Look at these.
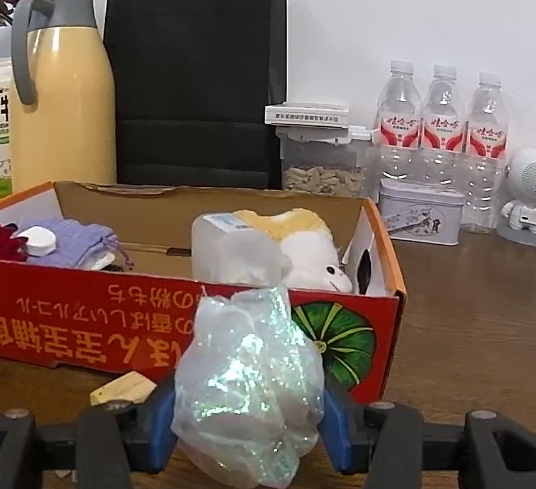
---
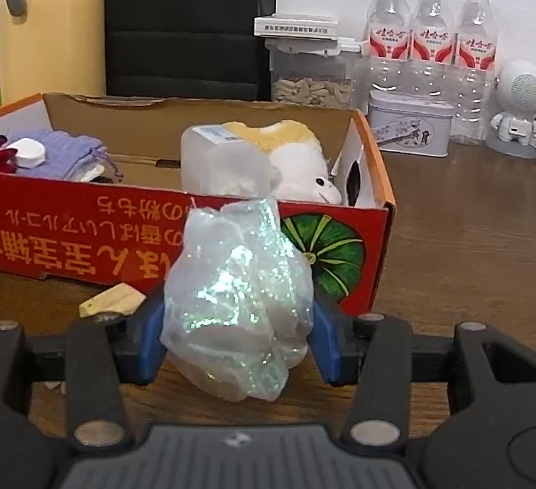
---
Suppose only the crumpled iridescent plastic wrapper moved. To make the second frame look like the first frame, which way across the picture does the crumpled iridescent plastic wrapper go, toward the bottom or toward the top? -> toward the bottom
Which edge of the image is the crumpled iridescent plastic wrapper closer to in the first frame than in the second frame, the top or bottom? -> bottom
